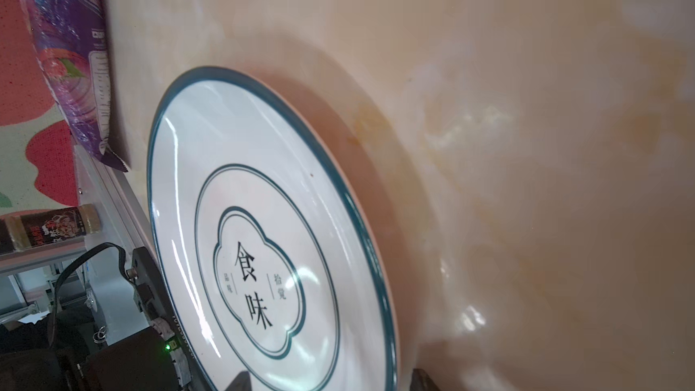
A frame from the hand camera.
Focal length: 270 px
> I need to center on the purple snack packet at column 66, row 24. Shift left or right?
The lateral correction needed for the purple snack packet at column 66, row 24 is to the left.
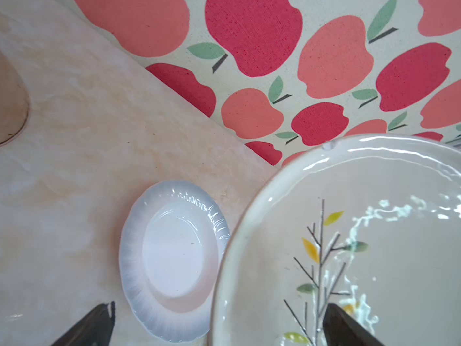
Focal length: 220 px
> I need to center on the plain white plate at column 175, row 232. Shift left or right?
The lateral correction needed for the plain white plate at column 175, row 232 is to the left.
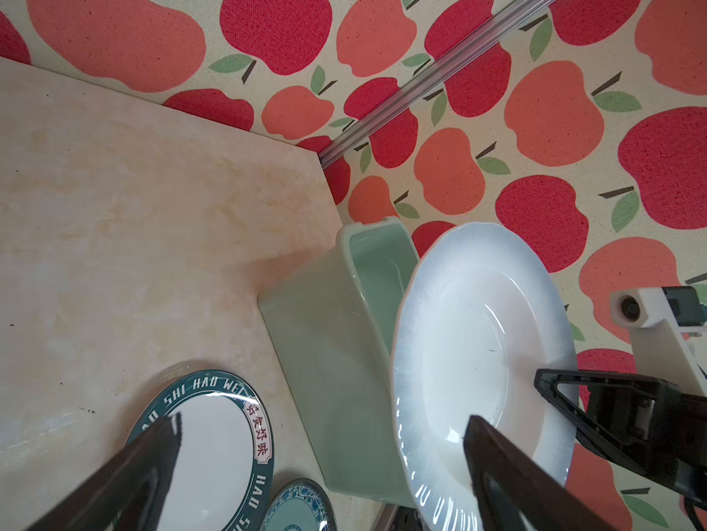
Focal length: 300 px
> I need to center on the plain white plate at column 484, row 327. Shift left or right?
The lateral correction needed for the plain white plate at column 484, row 327 is to the right.
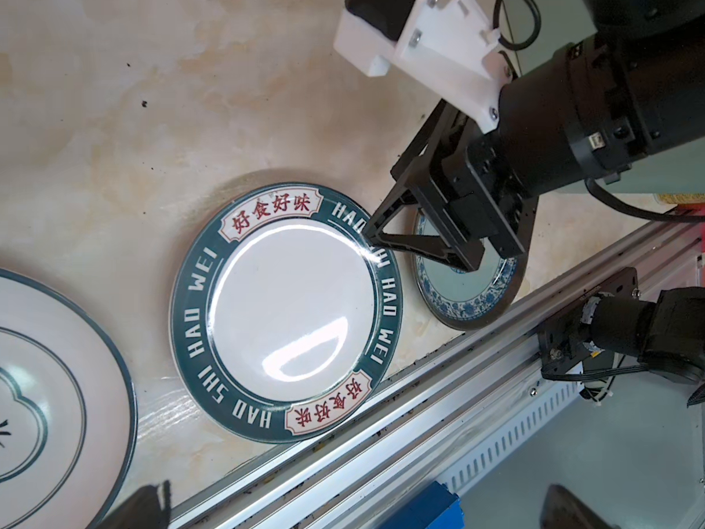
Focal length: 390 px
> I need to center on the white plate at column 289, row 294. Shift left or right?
The lateral correction needed for the white plate at column 289, row 294 is to the left.
